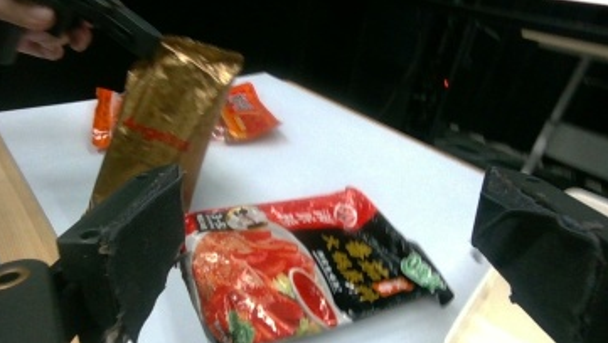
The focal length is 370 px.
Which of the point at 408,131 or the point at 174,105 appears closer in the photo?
the point at 174,105

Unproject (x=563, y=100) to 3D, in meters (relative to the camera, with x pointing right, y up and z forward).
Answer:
(1.042, 0.289, 1.493)

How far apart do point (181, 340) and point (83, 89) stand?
1.19m

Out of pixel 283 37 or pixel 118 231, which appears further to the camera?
pixel 283 37

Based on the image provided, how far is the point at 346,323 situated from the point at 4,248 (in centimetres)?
30.9

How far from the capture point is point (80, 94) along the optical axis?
3.861ft

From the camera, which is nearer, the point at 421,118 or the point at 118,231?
the point at 118,231

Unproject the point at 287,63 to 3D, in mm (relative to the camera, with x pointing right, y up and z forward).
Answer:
(-82, 523, 1754)

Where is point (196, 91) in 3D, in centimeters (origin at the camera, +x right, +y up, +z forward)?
(-8.8, 6.5, 29.5)

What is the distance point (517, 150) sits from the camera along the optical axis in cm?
214.3

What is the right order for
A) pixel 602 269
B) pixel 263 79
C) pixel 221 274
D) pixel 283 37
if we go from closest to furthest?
pixel 602 269, pixel 221 274, pixel 263 79, pixel 283 37

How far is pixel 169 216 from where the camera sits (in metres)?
0.08

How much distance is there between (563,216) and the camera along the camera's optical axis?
0.233ft

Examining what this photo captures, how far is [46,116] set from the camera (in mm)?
503

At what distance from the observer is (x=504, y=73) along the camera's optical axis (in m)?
2.05

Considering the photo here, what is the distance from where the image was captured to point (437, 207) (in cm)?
45.0

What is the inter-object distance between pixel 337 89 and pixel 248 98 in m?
1.12

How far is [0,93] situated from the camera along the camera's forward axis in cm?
104.5

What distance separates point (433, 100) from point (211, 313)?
1916mm

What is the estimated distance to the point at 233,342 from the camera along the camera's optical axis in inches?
9.11

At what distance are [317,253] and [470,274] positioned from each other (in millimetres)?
158

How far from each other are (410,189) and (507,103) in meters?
1.95

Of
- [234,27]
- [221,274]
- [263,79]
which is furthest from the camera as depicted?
[234,27]
